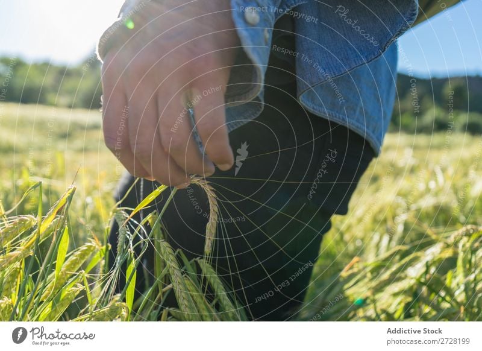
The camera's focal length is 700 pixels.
Q1. Which one's nearer, the dark trousers or the wheat stalk at (211, 213)?
A1. the wheat stalk

Q2. Please compute the straight-line distance between the wheat stalk at (211, 213) and the dark trousers at (267, 204). Round it. Write numbers in words.
A2. ten centimetres

